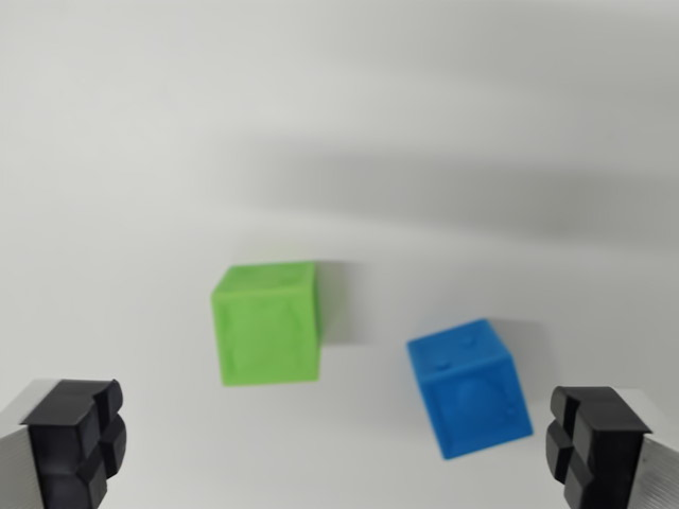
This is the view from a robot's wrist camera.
Q: If you measured straight from the green cube located at (267, 321) to the blue cube located at (469, 387) with a ruler, what would you get in cm? Tell me briefly.
A: Best guess: 11.9 cm.
Q: How wide is the blue cube located at (469, 387), for grasping purposes in cm? Tell me briefly.
A: Best guess: 5.4 cm.
Q: How far is the green cube located at (267, 321) from where the picture was taken in cm? Tell me briefly.
A: Looks like 28.6 cm.
